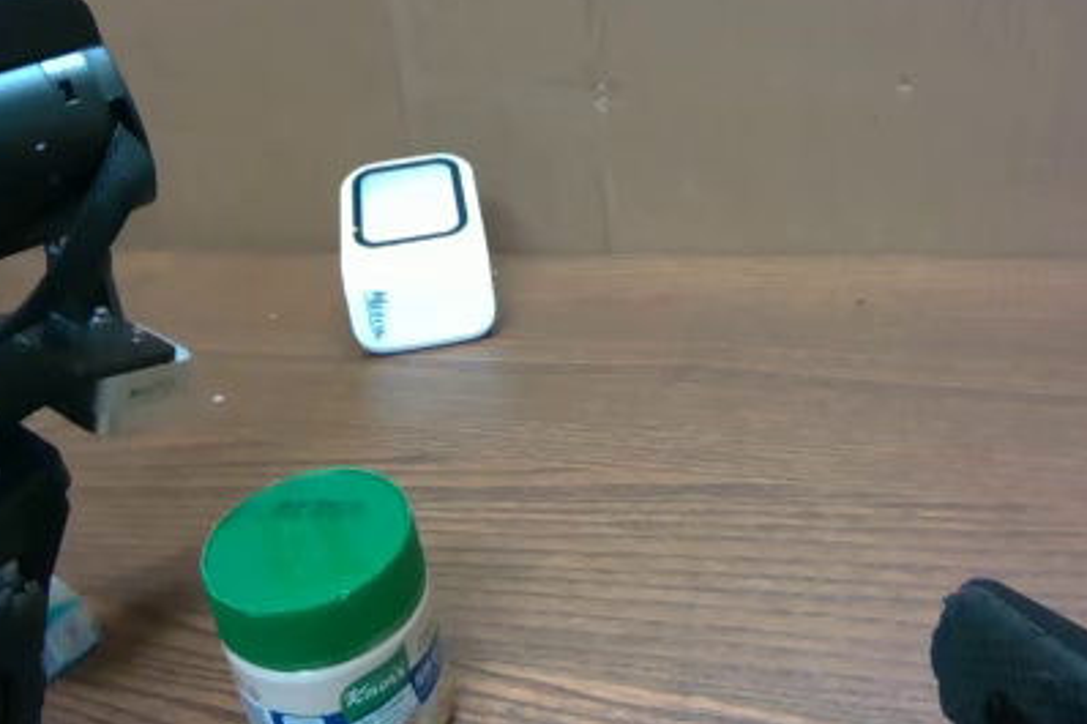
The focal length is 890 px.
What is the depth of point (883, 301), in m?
0.54
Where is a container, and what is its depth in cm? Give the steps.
Pixel: (315, 564)
Edges: (230, 663), (432, 604)
Size in pixels = sqrt((432 - 230)**2 + (663 - 604)**2) = 210 px
Real size ~ 6.0 cm
Depth = focal length * real size / size in pixels = 890 * 6.0 / 210 = 25.4 cm
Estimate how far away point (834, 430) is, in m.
0.43
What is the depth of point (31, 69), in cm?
23.3
